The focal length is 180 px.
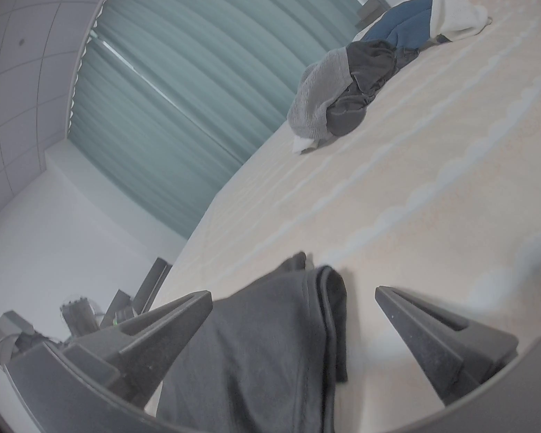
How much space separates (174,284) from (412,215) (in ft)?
2.63

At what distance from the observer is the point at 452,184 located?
81 mm

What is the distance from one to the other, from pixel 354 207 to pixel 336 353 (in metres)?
0.12

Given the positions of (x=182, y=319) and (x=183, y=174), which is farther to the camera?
(x=183, y=174)

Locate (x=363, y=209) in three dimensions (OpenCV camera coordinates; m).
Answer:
(0.079, -0.005, 0.141)

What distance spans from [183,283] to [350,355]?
56.4cm

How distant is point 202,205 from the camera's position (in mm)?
2114

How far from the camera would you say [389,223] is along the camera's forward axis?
0.11 metres

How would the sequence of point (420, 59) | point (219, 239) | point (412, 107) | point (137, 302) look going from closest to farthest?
point (412, 107) → point (420, 59) → point (219, 239) → point (137, 302)

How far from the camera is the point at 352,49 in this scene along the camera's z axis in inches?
9.03

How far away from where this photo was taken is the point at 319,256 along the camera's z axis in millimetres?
153

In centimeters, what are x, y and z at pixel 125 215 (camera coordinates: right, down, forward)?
(-198.6, 1.7, 209.7)

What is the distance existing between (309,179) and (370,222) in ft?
0.48

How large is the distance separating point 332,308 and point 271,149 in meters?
0.73

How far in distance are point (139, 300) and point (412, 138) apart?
261.7 cm

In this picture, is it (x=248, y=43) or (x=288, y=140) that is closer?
(x=288, y=140)

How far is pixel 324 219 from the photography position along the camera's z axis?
0.18 m

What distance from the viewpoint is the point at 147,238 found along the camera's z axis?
2208 millimetres

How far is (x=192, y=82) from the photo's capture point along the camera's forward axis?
4.129ft

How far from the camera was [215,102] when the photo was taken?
136.3 cm

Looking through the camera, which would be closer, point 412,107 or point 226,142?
point 412,107

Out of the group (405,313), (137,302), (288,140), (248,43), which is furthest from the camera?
(137,302)

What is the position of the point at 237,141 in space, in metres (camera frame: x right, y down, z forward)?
(-0.310, -0.681, 1.571)
